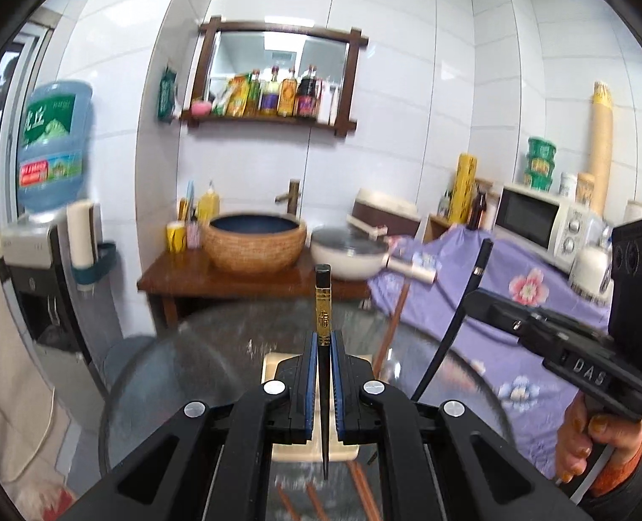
By my estimate, point (489,151) is 105 centimeters from the camera.
Comparing how far point (145,223) and point (329,125) are from the camera, the farther is point (329,125).
Of point (425,91) and point (148,166), the one with the larger depth is point (425,91).
Measured point to point, point (488,266) and point (329,125) are 87 centimeters apart.
Measured from the camera, point (146,319) is 81 centimeters away.
